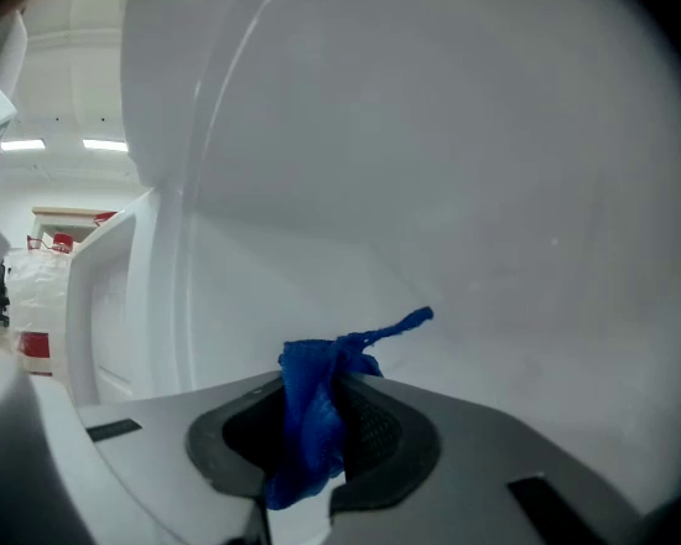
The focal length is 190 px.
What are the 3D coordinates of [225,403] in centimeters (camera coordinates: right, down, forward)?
(-4.4, 5.2, 5.6)

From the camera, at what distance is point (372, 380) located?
8.4 cm

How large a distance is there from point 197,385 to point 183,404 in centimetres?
3.7

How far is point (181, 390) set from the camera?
2.82 inches

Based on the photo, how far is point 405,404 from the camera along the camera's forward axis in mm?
63

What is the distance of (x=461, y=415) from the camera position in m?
0.05

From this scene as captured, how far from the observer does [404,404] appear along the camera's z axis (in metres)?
0.06

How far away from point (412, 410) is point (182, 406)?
0.288 ft

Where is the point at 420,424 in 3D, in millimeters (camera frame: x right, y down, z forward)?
(28, 51, 51)

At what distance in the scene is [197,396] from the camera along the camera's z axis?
0.06m

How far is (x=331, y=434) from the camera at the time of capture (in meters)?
0.07

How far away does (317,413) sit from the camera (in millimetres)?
77

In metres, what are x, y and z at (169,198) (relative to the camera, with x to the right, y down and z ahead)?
(-0.119, -0.054, 0.096)

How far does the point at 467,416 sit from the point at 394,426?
2.7cm

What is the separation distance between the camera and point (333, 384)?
90 mm
